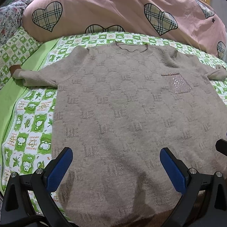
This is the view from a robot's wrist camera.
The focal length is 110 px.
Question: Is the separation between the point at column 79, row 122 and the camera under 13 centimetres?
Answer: No.

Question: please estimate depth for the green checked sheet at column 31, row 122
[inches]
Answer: 7.8

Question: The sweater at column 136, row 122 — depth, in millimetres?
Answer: 200

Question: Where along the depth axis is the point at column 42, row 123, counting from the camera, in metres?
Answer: 0.199

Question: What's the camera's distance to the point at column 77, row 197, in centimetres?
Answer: 12.2

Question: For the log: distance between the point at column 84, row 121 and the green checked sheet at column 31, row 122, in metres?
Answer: 0.138

